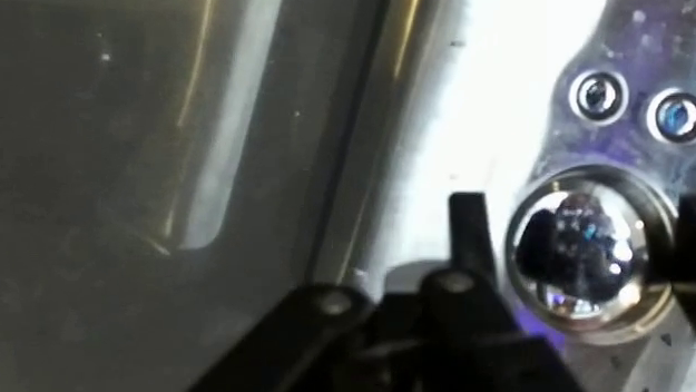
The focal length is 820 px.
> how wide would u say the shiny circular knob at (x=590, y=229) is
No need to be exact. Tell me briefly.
33 millimeters
